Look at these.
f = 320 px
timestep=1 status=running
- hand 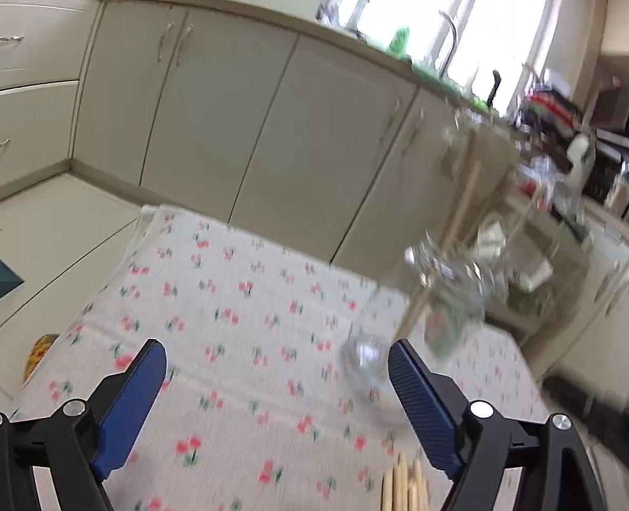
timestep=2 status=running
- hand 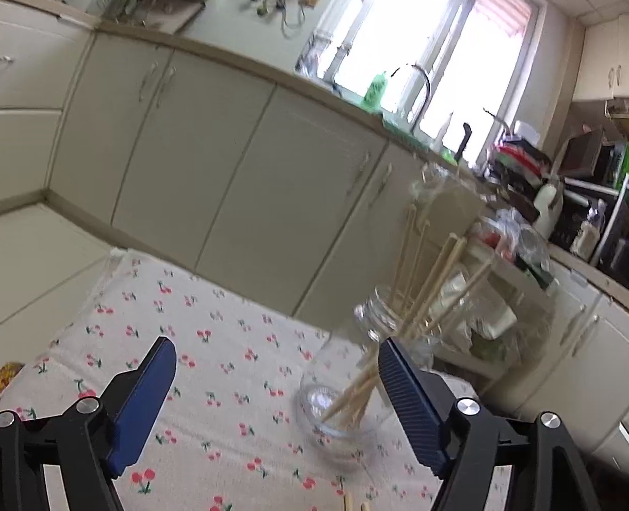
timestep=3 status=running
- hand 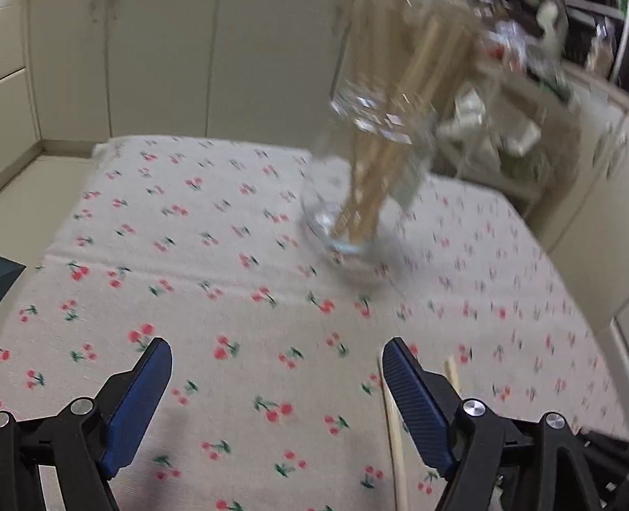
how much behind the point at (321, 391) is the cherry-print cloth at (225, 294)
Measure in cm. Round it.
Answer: 3 centimetres
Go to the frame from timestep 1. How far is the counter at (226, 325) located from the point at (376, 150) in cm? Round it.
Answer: 80 centimetres
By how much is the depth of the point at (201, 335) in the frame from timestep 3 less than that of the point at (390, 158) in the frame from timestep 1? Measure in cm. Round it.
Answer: 74 centimetres
